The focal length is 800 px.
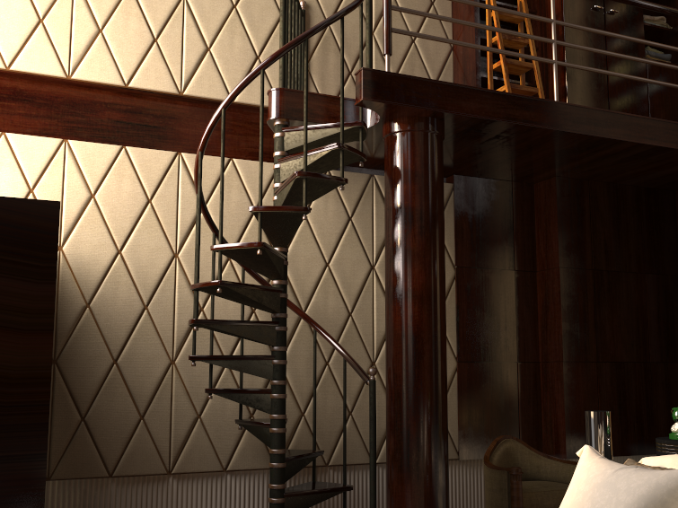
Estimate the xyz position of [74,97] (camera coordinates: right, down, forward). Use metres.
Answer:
(-1.45, -0.86, 4.42)

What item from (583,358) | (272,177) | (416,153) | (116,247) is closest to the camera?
(416,153)

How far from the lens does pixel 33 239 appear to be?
298cm

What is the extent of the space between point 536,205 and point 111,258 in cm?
282

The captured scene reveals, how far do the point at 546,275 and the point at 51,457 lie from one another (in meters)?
3.21

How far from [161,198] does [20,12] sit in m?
1.21

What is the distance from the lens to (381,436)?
4.75m

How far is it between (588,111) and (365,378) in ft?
6.28

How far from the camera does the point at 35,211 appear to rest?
300 cm

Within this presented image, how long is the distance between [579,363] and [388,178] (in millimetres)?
1976

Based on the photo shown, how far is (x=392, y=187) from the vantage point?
4058 mm

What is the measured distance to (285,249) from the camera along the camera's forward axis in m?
4.05

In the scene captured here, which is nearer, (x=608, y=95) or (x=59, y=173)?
(x=59, y=173)

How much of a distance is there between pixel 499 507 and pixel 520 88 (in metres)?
2.47

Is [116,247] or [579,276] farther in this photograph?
[579,276]

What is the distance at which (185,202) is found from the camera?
176 inches

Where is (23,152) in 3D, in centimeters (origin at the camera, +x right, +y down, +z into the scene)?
(-164, -53, 418)

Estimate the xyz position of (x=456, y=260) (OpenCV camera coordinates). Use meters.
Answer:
(0.76, 0.04, 5.13)

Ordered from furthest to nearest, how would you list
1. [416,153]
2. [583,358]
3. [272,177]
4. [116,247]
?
1. [583,358]
2. [272,177]
3. [116,247]
4. [416,153]

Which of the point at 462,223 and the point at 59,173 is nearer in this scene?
the point at 59,173

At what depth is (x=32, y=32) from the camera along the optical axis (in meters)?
4.29

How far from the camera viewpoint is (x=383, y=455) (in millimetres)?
4740

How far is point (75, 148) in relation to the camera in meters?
4.28
